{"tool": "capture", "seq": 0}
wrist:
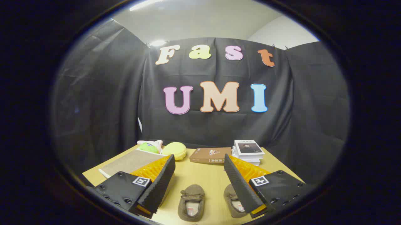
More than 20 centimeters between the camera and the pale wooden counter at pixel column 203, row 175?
Yep.
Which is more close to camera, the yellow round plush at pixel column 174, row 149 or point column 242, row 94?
yellow round plush at pixel column 174, row 149
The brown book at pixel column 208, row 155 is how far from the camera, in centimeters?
62.0
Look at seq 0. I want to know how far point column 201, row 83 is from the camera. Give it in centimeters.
95.1
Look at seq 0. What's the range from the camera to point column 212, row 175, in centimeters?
46.4
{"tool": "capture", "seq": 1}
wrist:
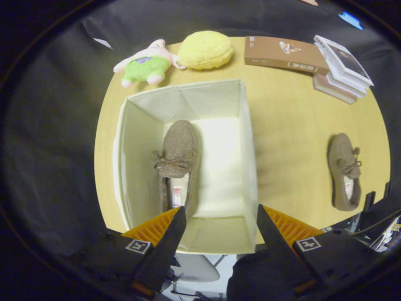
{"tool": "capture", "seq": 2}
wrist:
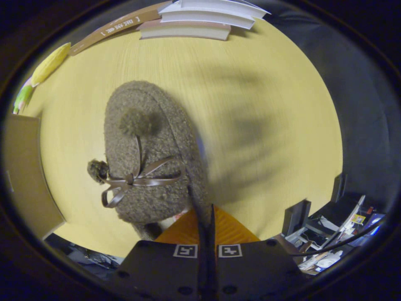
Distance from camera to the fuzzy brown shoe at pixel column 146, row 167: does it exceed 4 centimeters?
Yep.
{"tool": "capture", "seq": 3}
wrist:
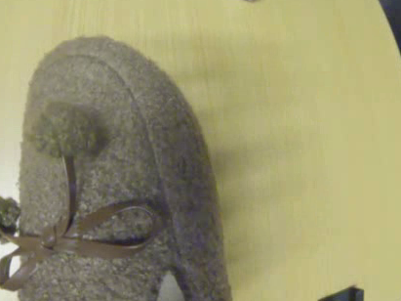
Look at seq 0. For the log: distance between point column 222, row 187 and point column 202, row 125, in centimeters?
70.0
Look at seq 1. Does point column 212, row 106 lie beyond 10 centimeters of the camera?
Yep.
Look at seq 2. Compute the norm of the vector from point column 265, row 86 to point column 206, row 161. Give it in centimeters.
16.1
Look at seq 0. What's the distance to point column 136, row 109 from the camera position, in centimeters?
100.3
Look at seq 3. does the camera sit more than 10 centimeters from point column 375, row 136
Yep.
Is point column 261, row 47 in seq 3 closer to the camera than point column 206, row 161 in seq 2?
Nope.
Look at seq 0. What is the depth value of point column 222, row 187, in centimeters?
35.8
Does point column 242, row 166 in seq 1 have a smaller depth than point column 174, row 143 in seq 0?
Yep.
